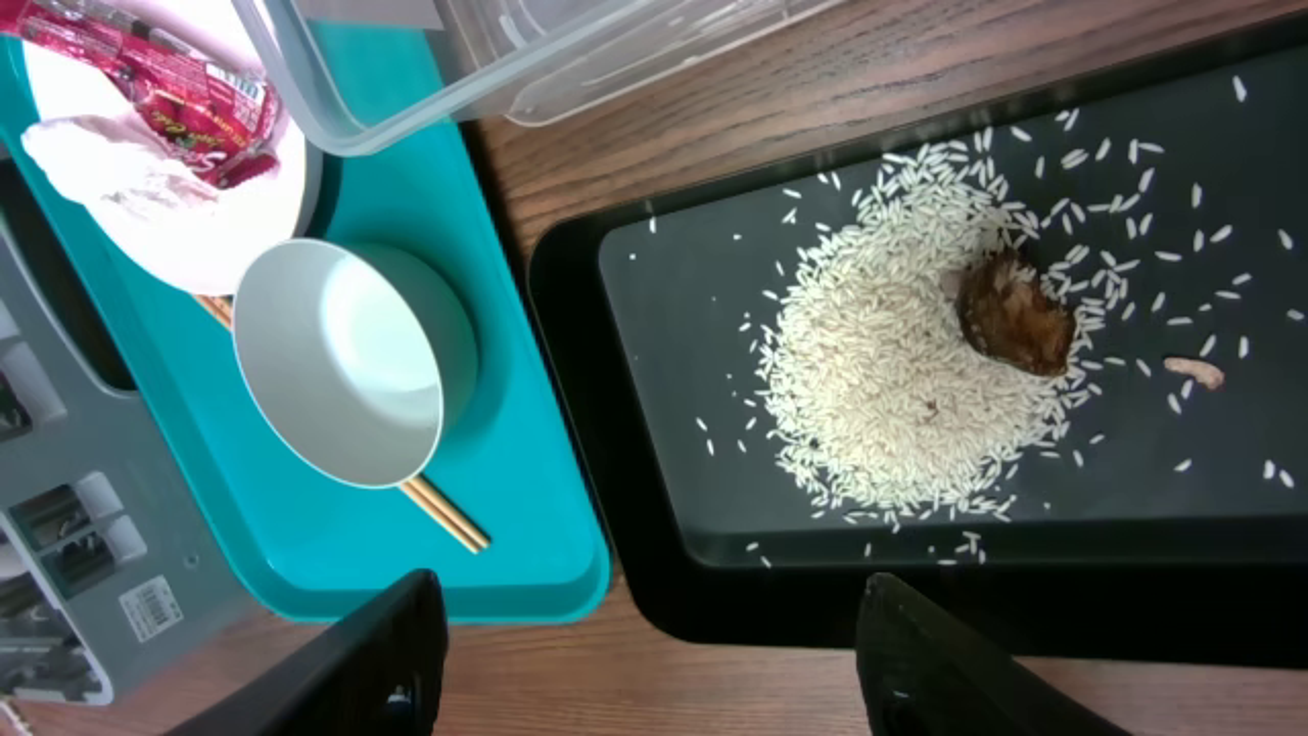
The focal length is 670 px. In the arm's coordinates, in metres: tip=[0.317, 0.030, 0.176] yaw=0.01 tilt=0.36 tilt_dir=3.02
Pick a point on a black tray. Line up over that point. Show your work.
Black tray: pixel (1110, 581)
Spot straight below the gripper: (817, 292)
Error right in the picture ≈ 0.118 m
Error up in the picture ≈ -0.097 m
Picture right, in the arm's axes = (cos(yaw), sin(yaw)) = (cos(0.01), sin(0.01)) = (1.000, 0.010)
Picture up, in the arm's axes = (-sin(yaw), cos(yaw)) = (-0.010, 1.000)
Move = error right × picture right + error up × picture up = 0.118 × (1.000, 0.010) + (-0.097) × (-0.010, 1.000) = (0.119, -0.096) m
New position = tip + move = (0.317, 0.030) + (0.119, -0.096) = (0.436, -0.066) m
Distance to move = √(0.119² + (-0.096)²) = 0.153 m
Lined up already (within 0.02 m)? 0.153 ≥ 0.02, so no
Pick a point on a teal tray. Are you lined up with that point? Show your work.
Teal tray: pixel (323, 540)
Spot straight below the gripper: (817, 292)
Error right in the picture ≈ -0.294 m
Error up in the picture ≈ -0.197 m
Picture right, in the arm's axes = (cos(yaw), sin(yaw)) = (cos(0.01), sin(0.01)) = (1.000, 0.010)
Picture up, in the arm's axes = (-sin(yaw), cos(yaw)) = (-0.010, 1.000)
Move = error right × picture right + error up × picture up = -0.294 × (1.000, 0.010) + (-0.197) × (-0.010, 1.000) = (-0.292, -0.200) m
New position = tip + move = (0.317, 0.030) + (-0.292, -0.200) = (0.025, -0.170) m
Distance to move = √((-0.292)² + (-0.200)²) = 0.354 m
Lined up (within 0.02 m)? 0.354 ≥ 0.02, so no
